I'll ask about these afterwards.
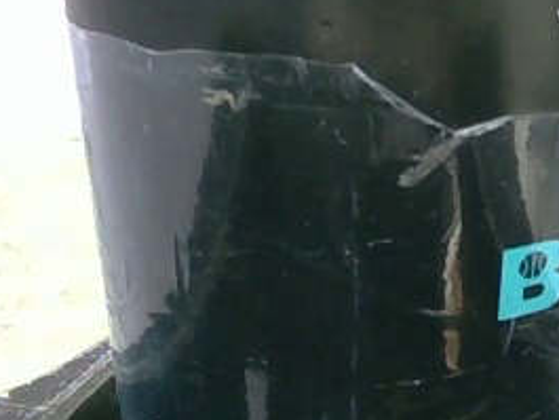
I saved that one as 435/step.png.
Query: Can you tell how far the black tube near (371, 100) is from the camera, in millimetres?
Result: 67
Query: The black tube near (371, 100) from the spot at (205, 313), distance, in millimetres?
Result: 28
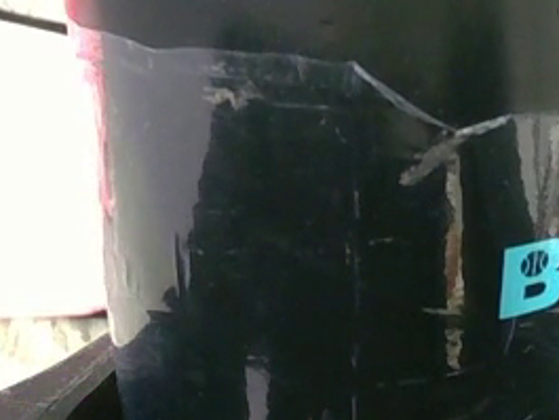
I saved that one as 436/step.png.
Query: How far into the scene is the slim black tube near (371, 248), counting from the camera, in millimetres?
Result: 73
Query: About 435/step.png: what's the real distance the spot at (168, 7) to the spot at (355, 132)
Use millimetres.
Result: 18
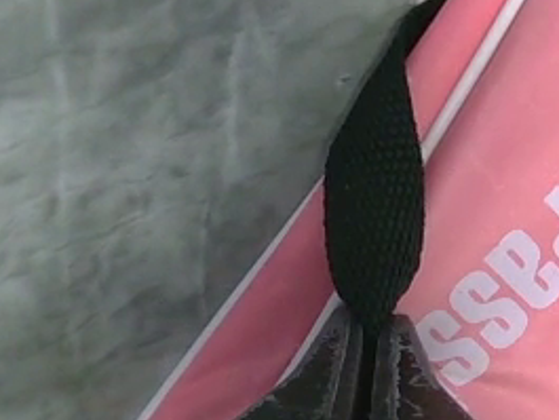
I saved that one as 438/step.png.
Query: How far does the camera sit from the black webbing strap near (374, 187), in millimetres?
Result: 155
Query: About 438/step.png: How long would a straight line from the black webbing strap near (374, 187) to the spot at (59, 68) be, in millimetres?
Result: 58
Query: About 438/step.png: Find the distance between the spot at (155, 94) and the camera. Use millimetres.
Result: 146
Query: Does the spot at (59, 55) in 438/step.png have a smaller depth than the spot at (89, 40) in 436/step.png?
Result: No.
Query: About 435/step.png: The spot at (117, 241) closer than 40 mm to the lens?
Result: No.
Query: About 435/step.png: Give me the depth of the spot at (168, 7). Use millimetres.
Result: 70
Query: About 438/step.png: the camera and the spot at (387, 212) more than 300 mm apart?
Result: No.
